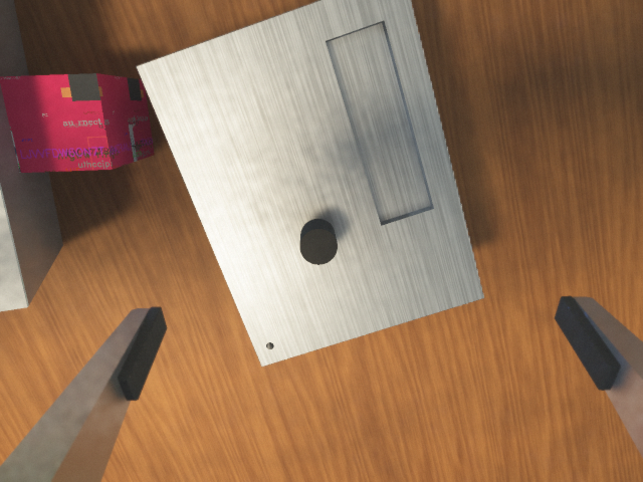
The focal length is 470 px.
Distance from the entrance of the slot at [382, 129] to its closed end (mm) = 7
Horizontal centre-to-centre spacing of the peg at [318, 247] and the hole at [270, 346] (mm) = 65
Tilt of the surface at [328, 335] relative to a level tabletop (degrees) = 0
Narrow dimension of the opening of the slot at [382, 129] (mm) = 27
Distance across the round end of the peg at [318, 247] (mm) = 17
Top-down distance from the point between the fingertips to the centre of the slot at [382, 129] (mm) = 39
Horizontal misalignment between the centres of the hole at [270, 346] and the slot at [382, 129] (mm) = 123
